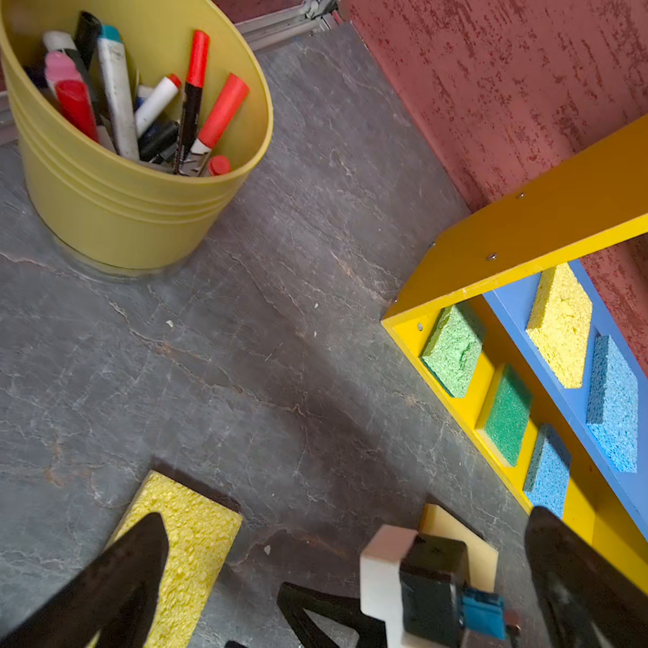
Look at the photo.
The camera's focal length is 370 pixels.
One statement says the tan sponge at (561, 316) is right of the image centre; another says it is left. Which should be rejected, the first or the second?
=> the second
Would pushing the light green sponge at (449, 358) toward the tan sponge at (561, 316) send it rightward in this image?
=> yes
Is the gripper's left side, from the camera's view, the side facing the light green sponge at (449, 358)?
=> no
